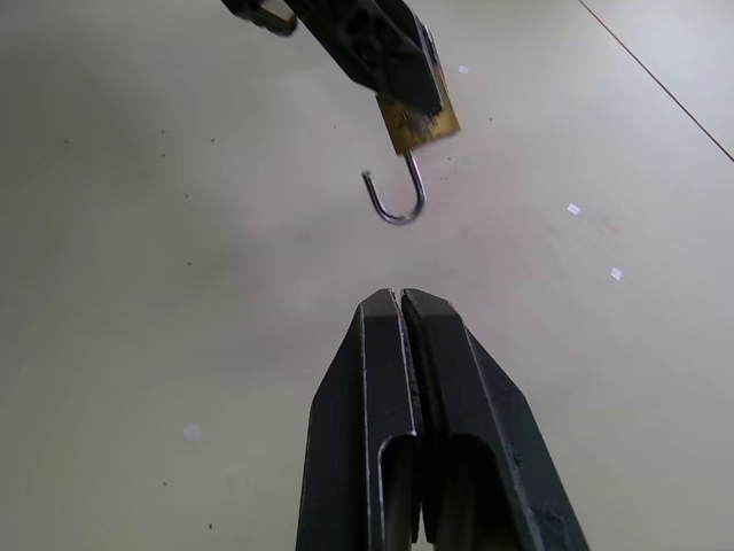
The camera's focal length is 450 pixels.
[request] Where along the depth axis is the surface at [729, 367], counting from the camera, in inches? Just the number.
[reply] 7.7
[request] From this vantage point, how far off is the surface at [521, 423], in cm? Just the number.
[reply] 6.3
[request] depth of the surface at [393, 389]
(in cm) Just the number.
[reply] 6.5
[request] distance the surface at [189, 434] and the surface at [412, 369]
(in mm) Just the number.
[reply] 119
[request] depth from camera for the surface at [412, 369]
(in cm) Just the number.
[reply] 7.0
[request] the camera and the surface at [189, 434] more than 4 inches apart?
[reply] yes
